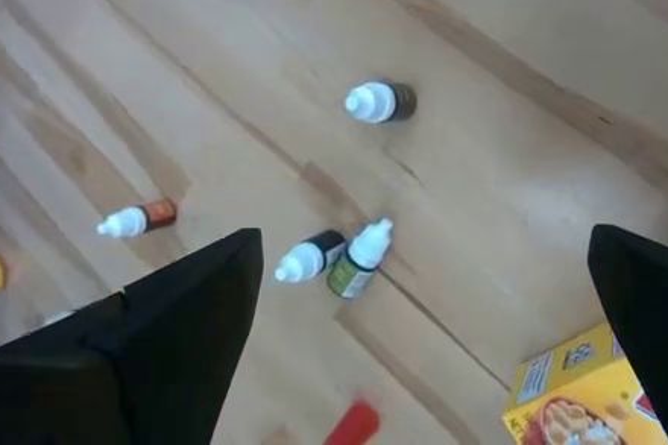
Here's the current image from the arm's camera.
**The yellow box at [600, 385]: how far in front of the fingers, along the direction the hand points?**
approx. 4.5 centimeters

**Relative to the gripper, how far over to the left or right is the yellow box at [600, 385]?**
right by 6.6 centimeters

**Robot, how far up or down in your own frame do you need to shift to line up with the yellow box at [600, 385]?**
down by 8.2 centimeters

